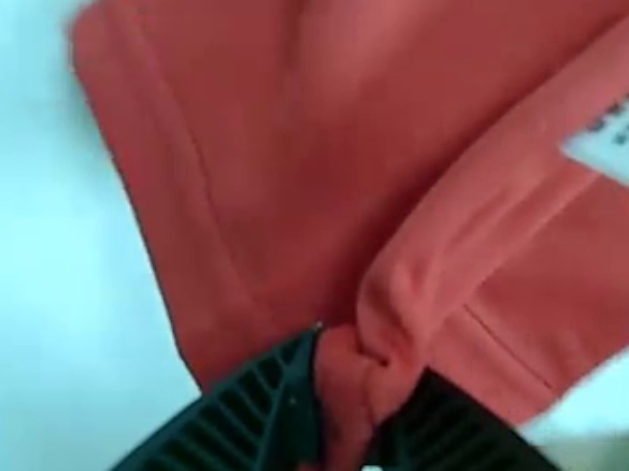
The image puts pixel (336,389) at a depth of 4.7 inches.
Measured from the camera, pixel (216,396) is 4.5 inches away.
The segment joining pixel (405,171) and pixel (496,437) has a length of 1.8 inches.
Comparing pixel (480,439) and pixel (4,79), the smaller distance from the camera belongs to pixel (480,439).
In the comparison between pixel (405,171) and pixel (496,437), the closer to the camera is pixel (496,437).
The distance from the camera to pixel (45,441) is 9.5 inches.
distance from pixel (45,441) to pixel (336,389) is roughly 5.9 inches
